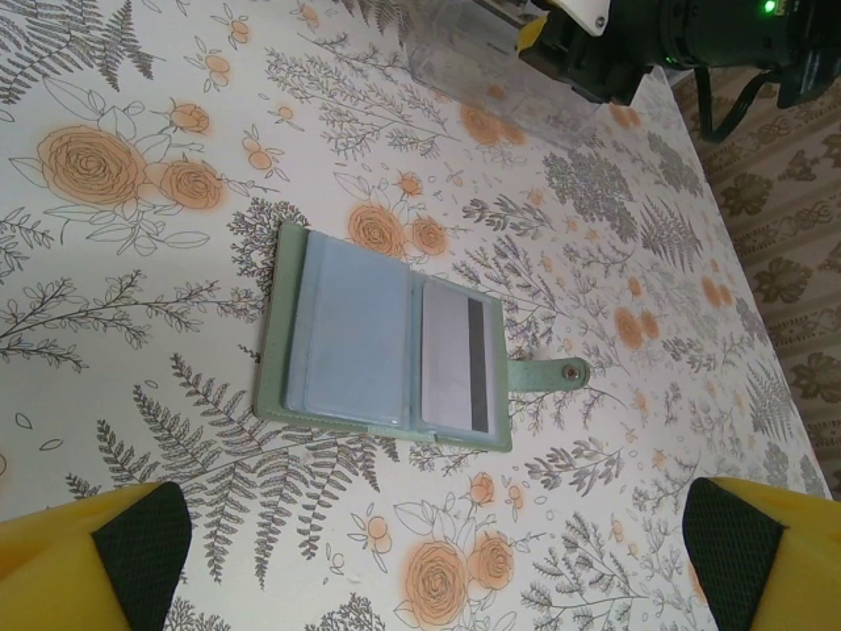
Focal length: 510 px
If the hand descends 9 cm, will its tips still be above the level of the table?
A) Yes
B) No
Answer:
A) Yes
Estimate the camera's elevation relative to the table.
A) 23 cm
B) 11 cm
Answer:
A) 23 cm
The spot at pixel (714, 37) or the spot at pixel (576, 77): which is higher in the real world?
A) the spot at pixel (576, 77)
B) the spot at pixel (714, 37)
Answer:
B) the spot at pixel (714, 37)
